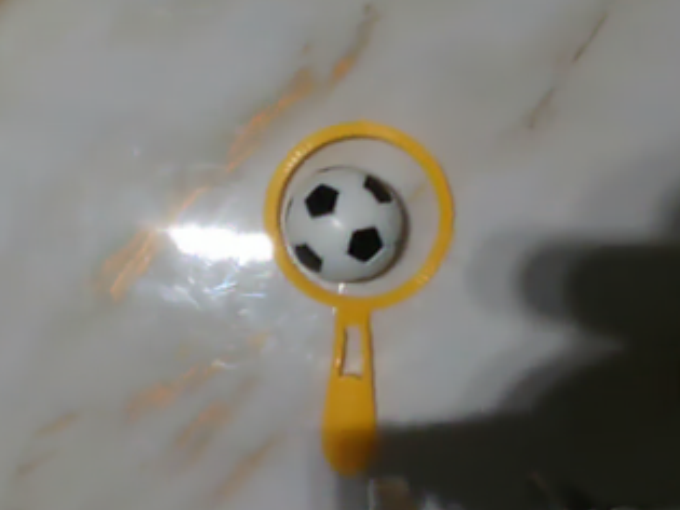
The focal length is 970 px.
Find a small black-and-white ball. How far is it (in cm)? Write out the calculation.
Position in the image: (348, 221)
Edge pixels: (281, 225), (404, 225)
Size in the image = 404 - 281 = 123 px
Real size ≈ 3.6 cm
Distance = focal length · real size / size in the image = 970 · 3.6 / 123 = 28.4 cm
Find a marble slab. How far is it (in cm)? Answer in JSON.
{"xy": [29, 141], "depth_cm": 31.9}
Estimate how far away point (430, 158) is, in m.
0.31
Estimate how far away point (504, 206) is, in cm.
30.9
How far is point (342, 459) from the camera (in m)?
0.31
